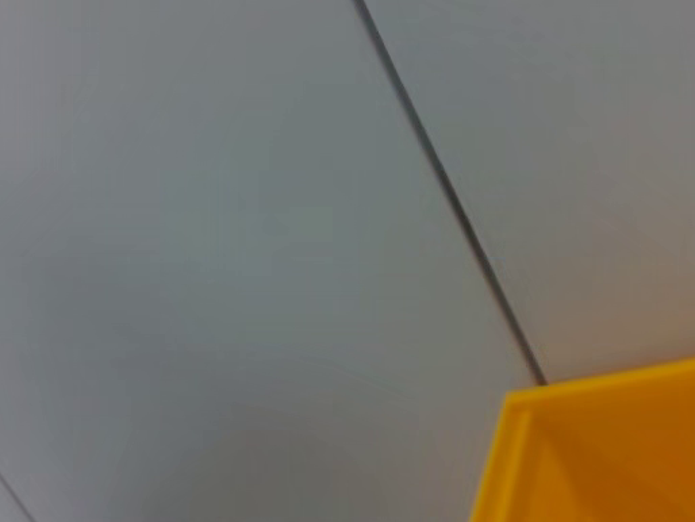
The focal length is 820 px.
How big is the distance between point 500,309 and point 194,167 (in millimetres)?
155

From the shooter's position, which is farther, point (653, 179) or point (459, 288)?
point (459, 288)

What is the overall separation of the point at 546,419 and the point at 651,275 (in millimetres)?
73

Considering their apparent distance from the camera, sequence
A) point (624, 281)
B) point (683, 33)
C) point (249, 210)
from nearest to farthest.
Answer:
1. point (683, 33)
2. point (624, 281)
3. point (249, 210)

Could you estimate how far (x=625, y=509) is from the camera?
0.34 m

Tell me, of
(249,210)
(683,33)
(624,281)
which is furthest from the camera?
(249,210)

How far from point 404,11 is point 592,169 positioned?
0.303 ft

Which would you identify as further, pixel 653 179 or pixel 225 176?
pixel 225 176

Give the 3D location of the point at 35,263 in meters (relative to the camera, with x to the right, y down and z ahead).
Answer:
(-0.174, 0.001, 0.460)

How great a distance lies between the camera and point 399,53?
316mm

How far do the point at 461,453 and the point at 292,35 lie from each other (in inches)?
8.35

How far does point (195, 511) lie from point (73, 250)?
0.588ft

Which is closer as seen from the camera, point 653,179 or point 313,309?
point 653,179

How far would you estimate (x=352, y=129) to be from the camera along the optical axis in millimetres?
340

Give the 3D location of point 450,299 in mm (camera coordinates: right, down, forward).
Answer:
(46, 17, 361)

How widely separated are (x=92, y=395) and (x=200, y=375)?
8.7 centimetres

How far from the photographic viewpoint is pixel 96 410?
1.638 feet

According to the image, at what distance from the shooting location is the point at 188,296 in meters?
0.42

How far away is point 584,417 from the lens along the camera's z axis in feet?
1.09

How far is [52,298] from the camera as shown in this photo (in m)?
0.47

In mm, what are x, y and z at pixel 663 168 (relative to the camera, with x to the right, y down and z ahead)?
(114, -34, 299)

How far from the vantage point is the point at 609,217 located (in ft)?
1.03

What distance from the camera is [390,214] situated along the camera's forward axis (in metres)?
0.35
